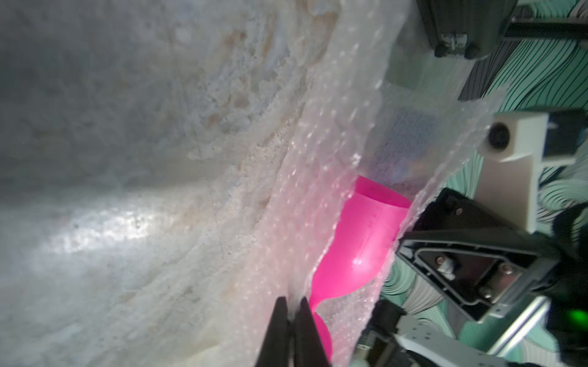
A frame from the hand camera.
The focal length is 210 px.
<question>What's the z-distance of the spot at (x=513, y=304) from the camera?</question>
<answer>around 13.9 cm</answer>
<question>what depth is the spot at (x=226, y=309) at</question>
<answer>around 16.8 cm</answer>
<question>How far does the camera sit from the spot at (x=68, y=317)?</question>
<answer>around 8.8 cm</answer>
